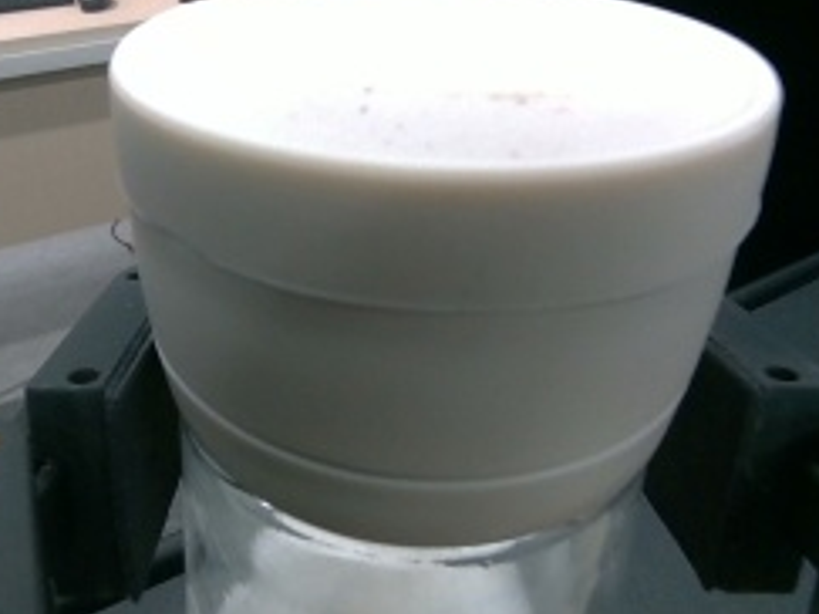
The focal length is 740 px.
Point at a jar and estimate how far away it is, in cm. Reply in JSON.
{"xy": [443, 264], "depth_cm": 5.0}
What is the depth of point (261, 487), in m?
0.067
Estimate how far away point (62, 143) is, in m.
1.551
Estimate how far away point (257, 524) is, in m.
0.070
